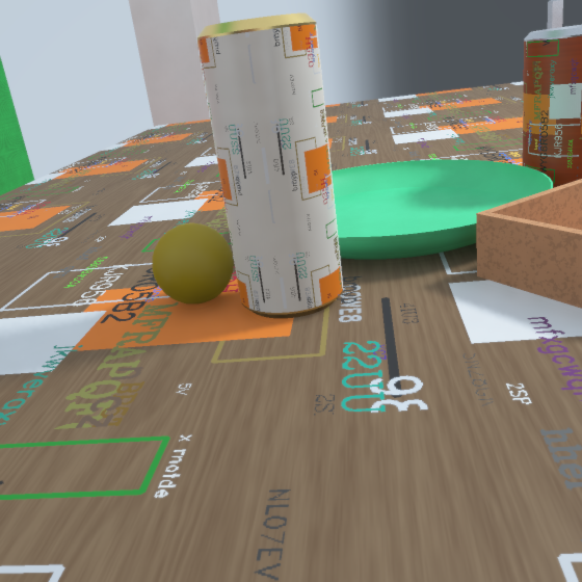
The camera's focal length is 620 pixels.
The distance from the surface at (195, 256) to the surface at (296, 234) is 0.06 metres.
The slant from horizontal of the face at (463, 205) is 0°.
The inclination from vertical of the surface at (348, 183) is 50°.
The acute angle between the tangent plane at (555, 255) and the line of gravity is 0°.
